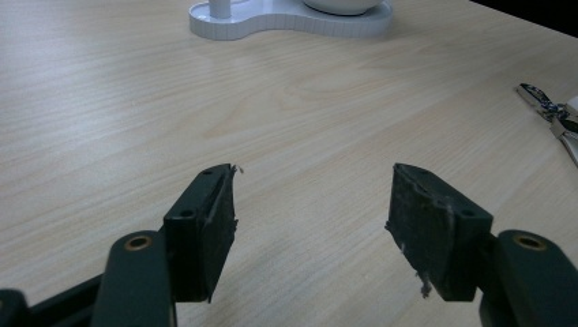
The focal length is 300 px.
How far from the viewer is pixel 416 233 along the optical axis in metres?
0.09

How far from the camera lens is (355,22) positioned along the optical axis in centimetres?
30.8

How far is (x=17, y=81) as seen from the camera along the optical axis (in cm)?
19.4

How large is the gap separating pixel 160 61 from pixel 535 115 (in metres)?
0.31

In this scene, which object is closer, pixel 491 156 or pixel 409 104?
pixel 491 156

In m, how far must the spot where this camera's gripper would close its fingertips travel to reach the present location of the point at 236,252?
0.05

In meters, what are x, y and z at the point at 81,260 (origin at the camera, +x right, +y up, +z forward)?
(-0.083, -0.039, 0.117)

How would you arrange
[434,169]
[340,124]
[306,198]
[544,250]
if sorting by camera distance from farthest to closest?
[340,124]
[434,169]
[306,198]
[544,250]

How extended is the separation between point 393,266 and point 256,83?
160 millimetres

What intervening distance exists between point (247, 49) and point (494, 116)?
21.4 centimetres

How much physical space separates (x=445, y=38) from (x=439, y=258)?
35.3 centimetres

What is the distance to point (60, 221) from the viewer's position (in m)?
0.13

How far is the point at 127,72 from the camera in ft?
0.71

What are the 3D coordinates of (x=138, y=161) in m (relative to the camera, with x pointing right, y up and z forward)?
(-0.081, 0.001, 0.158)

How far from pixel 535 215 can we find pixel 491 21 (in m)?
0.37

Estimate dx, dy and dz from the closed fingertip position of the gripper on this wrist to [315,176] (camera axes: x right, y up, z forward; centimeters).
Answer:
(0.5, 0.0, 5.2)

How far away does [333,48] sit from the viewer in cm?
28.9

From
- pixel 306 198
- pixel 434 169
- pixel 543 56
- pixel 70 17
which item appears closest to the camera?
pixel 306 198

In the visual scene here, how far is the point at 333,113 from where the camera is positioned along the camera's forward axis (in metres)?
0.21

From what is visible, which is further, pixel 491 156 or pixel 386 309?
pixel 491 156

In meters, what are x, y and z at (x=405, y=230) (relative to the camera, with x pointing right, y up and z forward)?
(0.036, -0.021, 0.092)

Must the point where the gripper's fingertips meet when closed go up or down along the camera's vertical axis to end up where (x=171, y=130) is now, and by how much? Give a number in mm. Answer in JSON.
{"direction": "up", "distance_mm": 28}

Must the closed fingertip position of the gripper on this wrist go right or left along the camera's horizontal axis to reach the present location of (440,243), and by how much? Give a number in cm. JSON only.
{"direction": "right", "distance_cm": 2.8}

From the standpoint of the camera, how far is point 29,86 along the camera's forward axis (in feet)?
0.63

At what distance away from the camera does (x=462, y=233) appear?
68 mm

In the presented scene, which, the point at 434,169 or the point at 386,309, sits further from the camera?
the point at 434,169

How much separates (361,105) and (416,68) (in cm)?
9.9
